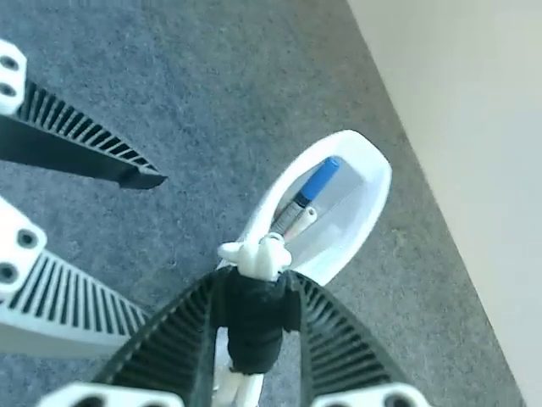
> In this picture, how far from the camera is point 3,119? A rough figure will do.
about 12 cm
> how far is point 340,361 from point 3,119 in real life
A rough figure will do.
about 12 cm
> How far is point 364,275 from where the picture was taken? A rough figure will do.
about 43 cm
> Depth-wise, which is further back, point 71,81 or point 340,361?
point 71,81
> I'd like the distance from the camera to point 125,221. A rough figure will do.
about 33 cm
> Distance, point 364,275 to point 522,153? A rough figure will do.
about 22 cm
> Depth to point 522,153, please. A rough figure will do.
about 43 cm
